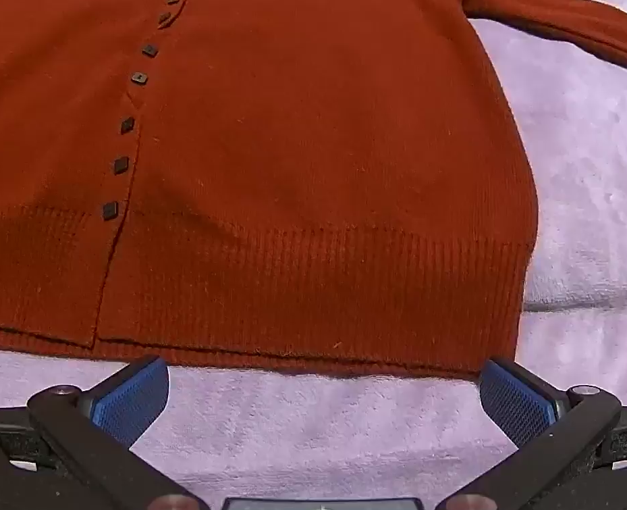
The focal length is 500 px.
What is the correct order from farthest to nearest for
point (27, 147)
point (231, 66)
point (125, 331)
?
point (231, 66), point (27, 147), point (125, 331)

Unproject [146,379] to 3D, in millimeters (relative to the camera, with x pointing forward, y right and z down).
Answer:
(111, -39, 29)

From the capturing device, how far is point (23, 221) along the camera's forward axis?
24.0cm

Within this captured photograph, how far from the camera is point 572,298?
0.834 ft

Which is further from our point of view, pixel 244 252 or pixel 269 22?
pixel 269 22

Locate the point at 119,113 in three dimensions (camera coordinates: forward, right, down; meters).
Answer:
(0.280, -0.117, -0.085)

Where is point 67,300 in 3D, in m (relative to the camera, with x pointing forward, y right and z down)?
(0.235, -0.125, 0.024)

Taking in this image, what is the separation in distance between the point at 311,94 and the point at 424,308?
148mm

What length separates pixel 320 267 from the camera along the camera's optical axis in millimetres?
244

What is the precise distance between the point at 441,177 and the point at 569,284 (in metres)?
0.09

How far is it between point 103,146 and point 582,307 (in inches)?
11.44

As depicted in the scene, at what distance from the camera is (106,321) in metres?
0.23

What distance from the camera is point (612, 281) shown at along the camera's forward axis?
0.26m

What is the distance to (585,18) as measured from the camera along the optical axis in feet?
1.22

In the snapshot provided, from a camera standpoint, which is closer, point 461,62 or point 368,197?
point 368,197

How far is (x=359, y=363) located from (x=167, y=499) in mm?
186

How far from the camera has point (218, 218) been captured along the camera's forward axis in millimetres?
252

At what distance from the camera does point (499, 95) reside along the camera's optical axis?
295mm

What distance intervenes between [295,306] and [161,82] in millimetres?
168

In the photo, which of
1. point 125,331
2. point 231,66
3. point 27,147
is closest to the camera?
point 125,331

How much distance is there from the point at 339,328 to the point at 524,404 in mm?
143

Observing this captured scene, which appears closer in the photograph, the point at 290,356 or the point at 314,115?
the point at 290,356

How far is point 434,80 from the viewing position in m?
0.32
